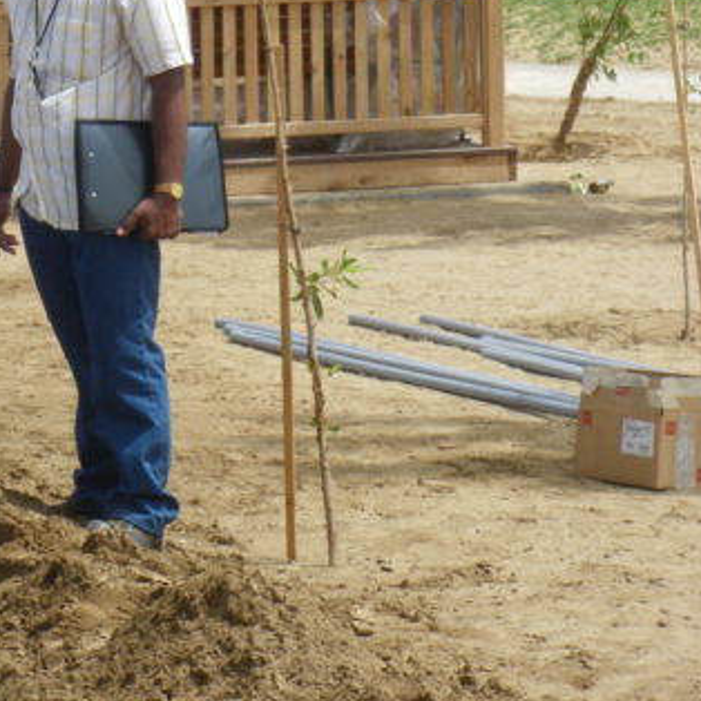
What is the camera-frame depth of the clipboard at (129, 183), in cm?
1115.0
